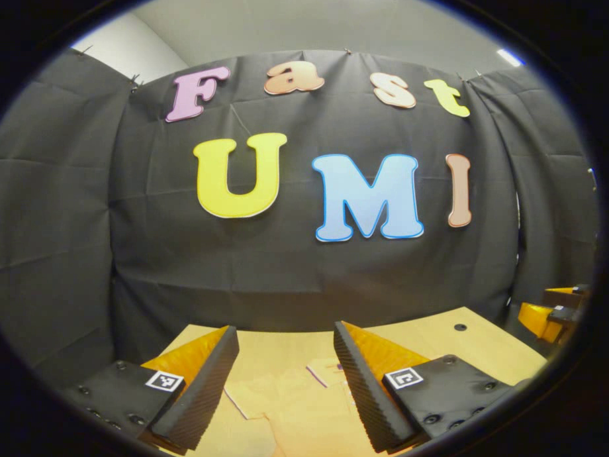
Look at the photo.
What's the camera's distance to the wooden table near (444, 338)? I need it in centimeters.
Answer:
~53.3 centimeters.
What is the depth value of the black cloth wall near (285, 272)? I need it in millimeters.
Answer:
~731 millimeters.
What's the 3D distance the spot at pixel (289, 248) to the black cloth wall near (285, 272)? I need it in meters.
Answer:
~0.100 meters.
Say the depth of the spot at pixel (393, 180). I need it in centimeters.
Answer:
~74.4 centimeters.
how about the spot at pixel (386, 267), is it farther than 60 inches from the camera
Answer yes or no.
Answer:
No.
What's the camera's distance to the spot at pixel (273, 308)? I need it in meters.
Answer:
~0.714 meters.
